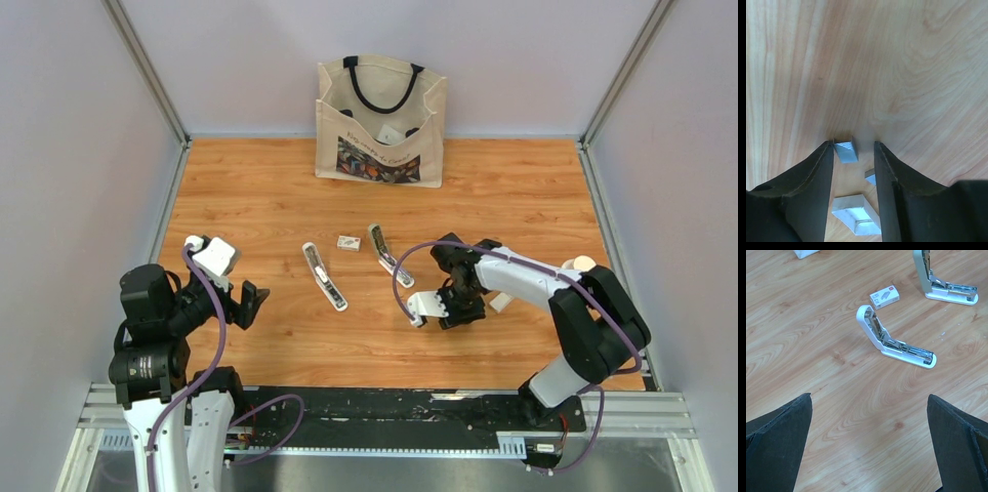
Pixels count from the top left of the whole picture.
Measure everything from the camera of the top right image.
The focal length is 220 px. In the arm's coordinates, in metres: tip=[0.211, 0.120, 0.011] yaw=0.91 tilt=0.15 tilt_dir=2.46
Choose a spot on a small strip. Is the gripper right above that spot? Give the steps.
Small strip: at (846, 151)
Going straight down, the gripper lands at: (845, 146)
Offset right in the image ~ 0.000 m
Offset up in the image ~ -0.002 m
Image right, in the arm's axes = (cos(yaw), sin(yaw)) = (cos(0.91), sin(0.91)) = (0.614, 0.790)
Image up, in the arm's axes = (-sin(yaw), cos(yaw)) = (-0.790, 0.614)
Move = offset right * image right + offset up * image up = 0.000 * (0.614, 0.790) + (-0.002) * (-0.790, 0.614) = (0.002, -0.001) m
New position = tip + move = (0.211, 0.120) + (0.002, -0.001) = (0.213, 0.119) m
Length of the move = sqrt(0.002**2 + (-0.001)**2) = 0.002 m
Lined up (within 0.02 m)? 0.002 < 0.02, so yes
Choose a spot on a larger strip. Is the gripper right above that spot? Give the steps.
Larger strip: at (857, 214)
Going straight down, the gripper lands at: (845, 146)
Offset right in the image ~ 0.008 m
Offset up in the image ~ -0.081 m
Image right, in the arm's axes = (cos(yaw), sin(yaw)) = (cos(0.91), sin(0.91)) = (0.614, 0.790)
Image up, in the arm's axes = (-sin(yaw), cos(yaw)) = (-0.790, 0.614)
Move = offset right * image right + offset up * image up = 0.008 * (0.614, 0.790) + (-0.081) * (-0.790, 0.614) = (0.069, -0.043) m
New position = tip + move = (0.211, 0.120) + (0.069, -0.043) = (0.280, 0.077) m
Length of the move = sqrt(0.069**2 + (-0.043)**2) = 0.081 m
Lined up (within 0.02 m)? 0.081 >= 0.02, so no
